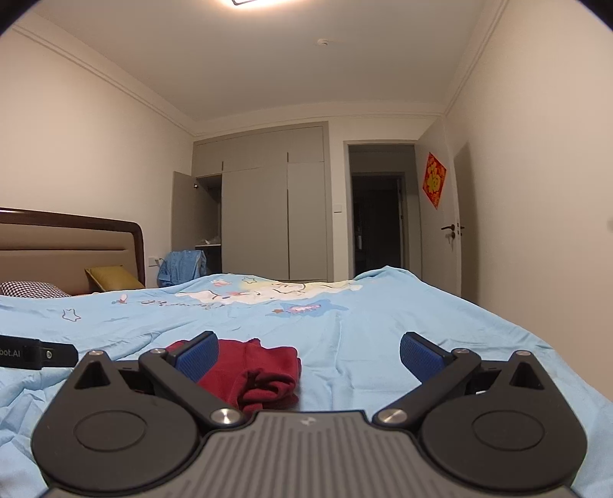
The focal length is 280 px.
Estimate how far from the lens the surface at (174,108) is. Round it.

9 ft.

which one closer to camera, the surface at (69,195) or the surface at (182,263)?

The surface at (69,195).

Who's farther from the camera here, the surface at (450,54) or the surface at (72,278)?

The surface at (450,54).

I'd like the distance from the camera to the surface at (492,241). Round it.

7 ft.

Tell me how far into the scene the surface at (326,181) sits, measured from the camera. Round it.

10 ft.

